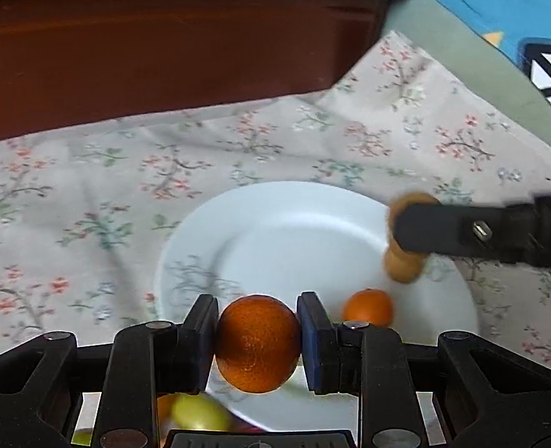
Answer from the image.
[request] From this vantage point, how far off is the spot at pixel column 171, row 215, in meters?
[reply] 0.323 meters
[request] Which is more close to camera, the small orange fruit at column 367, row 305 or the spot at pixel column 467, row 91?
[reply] the small orange fruit at column 367, row 305
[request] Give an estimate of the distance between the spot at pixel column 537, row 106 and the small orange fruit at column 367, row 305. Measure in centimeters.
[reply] 23.3 centimeters
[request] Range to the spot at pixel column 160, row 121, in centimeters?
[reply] 38.5 centimeters
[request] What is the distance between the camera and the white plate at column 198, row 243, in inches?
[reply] 11.6 inches
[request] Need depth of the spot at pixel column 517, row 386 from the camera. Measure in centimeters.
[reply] 7.8 centimeters
